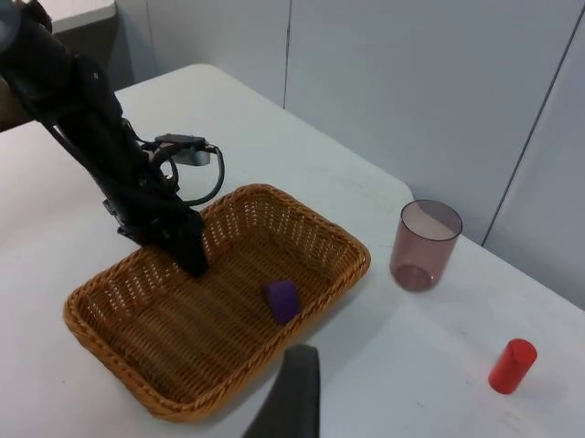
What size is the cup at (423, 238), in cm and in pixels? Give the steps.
Real span ≈ 11.2 cm
Opposite edges: (402, 287), (440, 202)
Span in pixels = √((440 - 402)² + (287 - 202)²) = 93 px
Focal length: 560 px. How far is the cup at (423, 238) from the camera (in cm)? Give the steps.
Depth = focal length × real span / span in pixels = 560 × 11.2 / 93 = 67.4 cm
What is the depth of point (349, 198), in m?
0.81
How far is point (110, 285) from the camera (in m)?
0.59
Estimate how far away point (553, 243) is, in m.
0.71
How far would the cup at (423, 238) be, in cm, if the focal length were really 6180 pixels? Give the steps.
Depth = focal length × real span / span in pixels = 6180 × 11.2 / 93 = 744.3 cm
